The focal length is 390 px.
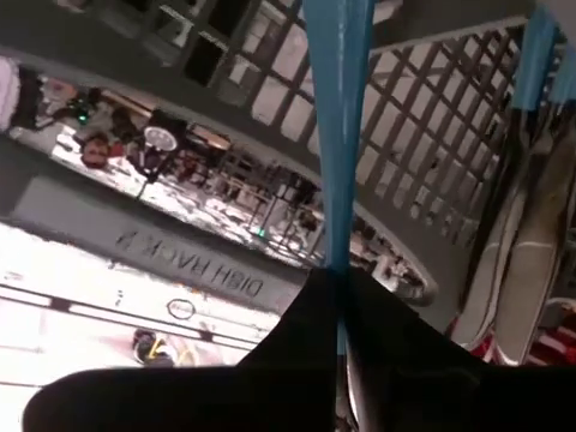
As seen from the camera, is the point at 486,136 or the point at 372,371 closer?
the point at 372,371

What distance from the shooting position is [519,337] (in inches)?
6.40

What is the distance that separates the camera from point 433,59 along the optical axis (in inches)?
5.73

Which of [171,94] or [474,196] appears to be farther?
[474,196]

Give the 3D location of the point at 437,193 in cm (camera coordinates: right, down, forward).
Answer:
(6.5, -1.0, 16.5)

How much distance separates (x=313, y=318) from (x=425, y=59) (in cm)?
11.7

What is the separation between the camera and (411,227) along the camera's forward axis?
165mm

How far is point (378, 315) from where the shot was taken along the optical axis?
0.245 feet

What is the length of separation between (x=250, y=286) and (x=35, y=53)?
88 mm

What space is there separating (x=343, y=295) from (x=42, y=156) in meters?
0.083

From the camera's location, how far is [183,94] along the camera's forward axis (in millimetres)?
111

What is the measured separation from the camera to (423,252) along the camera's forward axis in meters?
0.171

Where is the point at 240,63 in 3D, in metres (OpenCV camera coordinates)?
(-0.014, -0.046, 0.117)

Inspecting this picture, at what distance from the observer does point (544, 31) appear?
123 millimetres

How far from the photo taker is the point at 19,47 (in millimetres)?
92

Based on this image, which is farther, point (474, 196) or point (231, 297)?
point (474, 196)

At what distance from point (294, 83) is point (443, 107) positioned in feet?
0.223

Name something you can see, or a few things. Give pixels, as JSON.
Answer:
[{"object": "blue handle", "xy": [339, 143]}]
